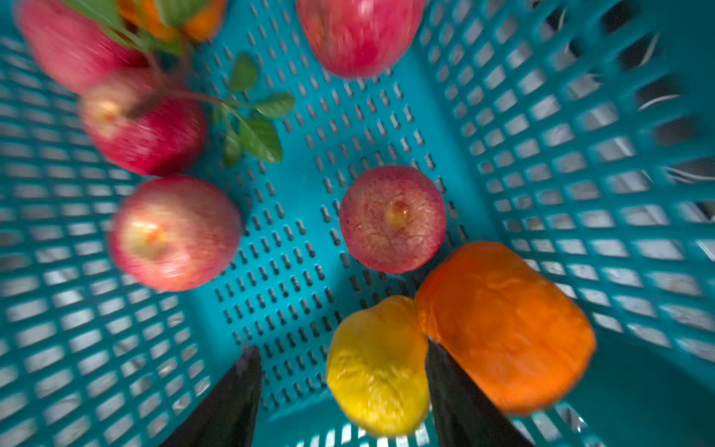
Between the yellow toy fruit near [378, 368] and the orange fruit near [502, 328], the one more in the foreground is the orange fruit.
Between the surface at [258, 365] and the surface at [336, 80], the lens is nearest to the surface at [258, 365].
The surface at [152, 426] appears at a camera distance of 13 centimeters.
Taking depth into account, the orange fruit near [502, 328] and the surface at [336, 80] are 15 centimeters apart.
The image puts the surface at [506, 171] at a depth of 12 centimeters.
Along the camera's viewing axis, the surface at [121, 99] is 12 centimeters out.
